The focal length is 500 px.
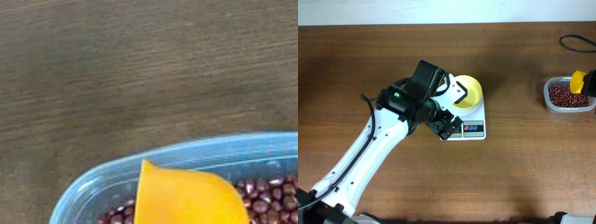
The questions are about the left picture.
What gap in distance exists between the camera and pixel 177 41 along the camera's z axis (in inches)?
13.32

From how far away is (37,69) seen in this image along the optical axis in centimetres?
35.2

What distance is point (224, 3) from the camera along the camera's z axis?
342 millimetres

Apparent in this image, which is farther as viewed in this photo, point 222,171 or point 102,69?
point 102,69

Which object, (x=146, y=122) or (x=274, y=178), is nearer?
(x=274, y=178)

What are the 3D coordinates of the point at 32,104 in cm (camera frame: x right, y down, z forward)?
(-8.1, -0.5, 34.3)

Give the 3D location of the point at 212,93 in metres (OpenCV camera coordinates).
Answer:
(0.041, -0.011, 0.321)

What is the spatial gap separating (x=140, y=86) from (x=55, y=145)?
6.9 centimetres

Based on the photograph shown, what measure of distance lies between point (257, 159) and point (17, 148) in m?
0.172

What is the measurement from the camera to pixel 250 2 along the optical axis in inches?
13.32

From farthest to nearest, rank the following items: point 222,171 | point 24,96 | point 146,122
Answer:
point 24,96, point 146,122, point 222,171

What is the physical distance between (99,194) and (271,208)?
0.087 m

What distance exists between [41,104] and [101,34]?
6.4cm

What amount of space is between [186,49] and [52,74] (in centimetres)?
9.4

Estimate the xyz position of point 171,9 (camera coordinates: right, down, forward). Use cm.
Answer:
(1.5, -7.0, 34.8)

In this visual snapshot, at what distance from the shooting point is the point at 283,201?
0.808ft

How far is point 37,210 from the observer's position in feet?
1.035

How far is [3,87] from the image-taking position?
13.86 inches

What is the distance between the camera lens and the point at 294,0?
0.333 metres

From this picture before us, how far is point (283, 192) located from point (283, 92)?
8.5cm

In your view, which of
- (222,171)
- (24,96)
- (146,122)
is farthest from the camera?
(24,96)

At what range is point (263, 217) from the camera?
0.247 meters
